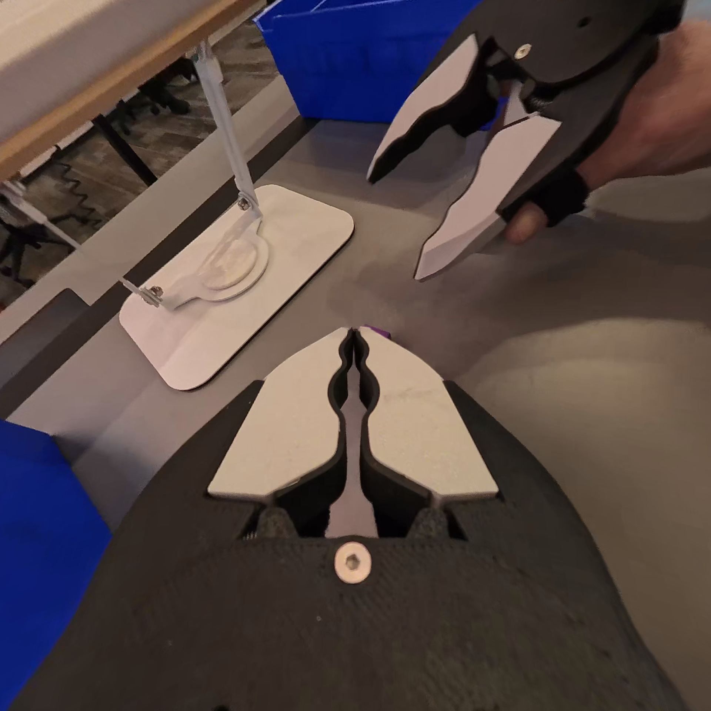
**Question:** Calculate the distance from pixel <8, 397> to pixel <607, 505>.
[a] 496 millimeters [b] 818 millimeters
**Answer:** [a] 496 millimeters

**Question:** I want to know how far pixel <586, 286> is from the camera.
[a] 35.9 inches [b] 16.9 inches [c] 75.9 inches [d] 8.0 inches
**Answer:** [d] 8.0 inches

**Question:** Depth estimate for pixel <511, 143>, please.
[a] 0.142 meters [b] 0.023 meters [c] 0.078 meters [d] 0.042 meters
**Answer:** [a] 0.142 meters

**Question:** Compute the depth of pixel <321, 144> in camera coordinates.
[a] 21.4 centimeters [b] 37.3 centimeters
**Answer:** [b] 37.3 centimeters

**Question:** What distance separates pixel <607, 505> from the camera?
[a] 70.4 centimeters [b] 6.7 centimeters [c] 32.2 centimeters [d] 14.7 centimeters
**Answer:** [d] 14.7 centimeters

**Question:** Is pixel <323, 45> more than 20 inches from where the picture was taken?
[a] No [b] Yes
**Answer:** [a] No

